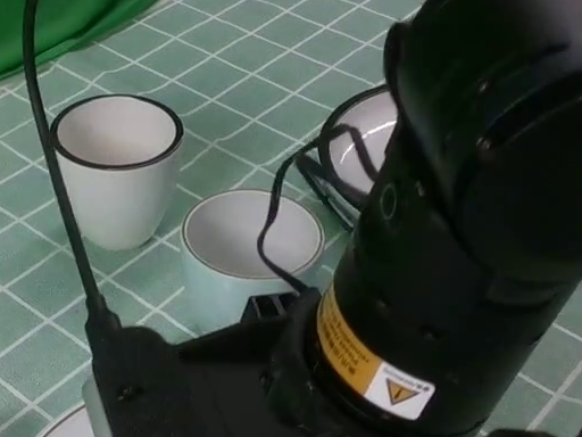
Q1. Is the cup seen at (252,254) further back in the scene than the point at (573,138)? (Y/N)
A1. Y.

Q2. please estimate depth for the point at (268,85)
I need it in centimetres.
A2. Approx. 77.4 cm.

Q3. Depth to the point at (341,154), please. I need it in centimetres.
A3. Approx. 69.1 cm.

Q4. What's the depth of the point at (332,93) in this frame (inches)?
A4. Approx. 30.4 in.

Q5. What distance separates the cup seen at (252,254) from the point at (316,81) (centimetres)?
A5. Approx. 20.5 cm.

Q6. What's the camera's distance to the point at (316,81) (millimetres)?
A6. Approx. 784 mm.

